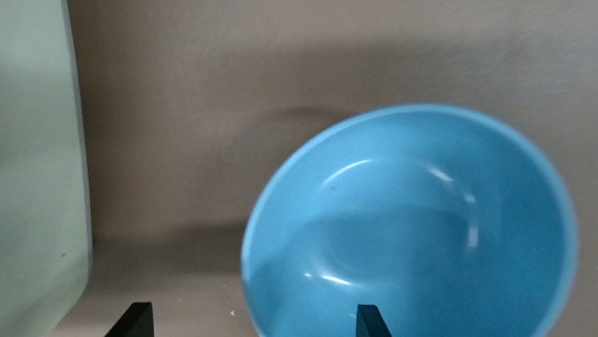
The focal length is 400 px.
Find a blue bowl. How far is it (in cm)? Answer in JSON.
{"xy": [423, 212], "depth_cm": 20.6}
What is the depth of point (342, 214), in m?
0.206
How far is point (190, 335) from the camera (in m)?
0.232
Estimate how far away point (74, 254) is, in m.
0.176
